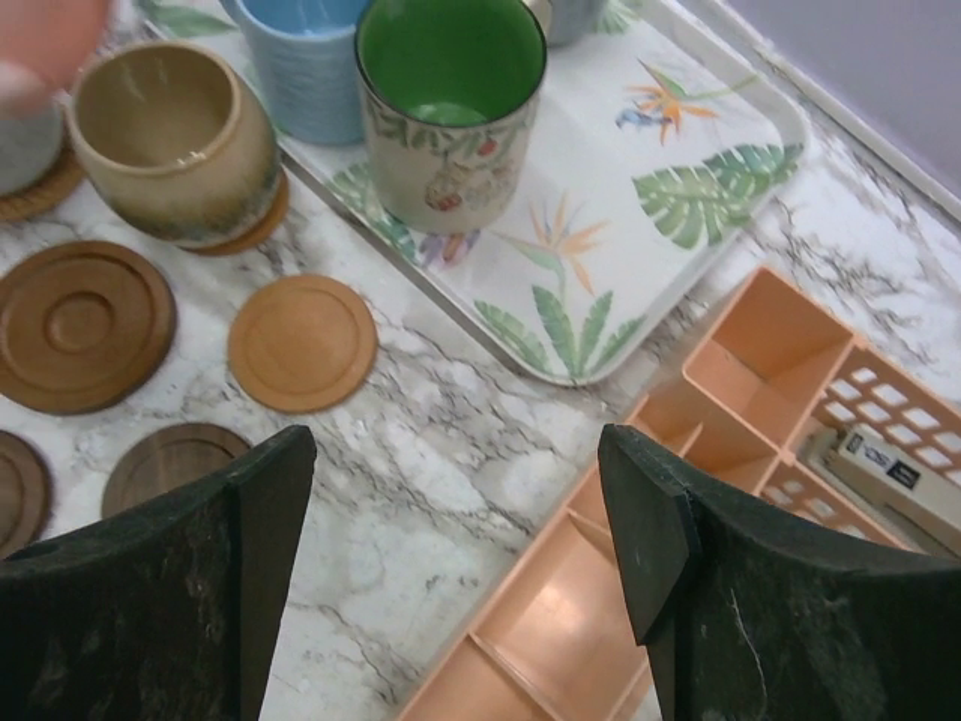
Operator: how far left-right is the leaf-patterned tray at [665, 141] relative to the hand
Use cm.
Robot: Right 14.8 centimeters.
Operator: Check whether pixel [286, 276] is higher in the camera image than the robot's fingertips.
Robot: Yes.
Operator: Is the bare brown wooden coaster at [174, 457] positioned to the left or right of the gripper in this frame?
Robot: Left.
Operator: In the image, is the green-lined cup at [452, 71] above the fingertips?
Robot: Yes.
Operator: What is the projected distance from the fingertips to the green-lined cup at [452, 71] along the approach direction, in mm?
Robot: 304 millimeters.
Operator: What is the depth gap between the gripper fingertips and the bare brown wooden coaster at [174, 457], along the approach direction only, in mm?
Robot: 94 millimeters.
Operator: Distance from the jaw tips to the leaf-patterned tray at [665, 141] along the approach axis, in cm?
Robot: 32.3 centimeters.
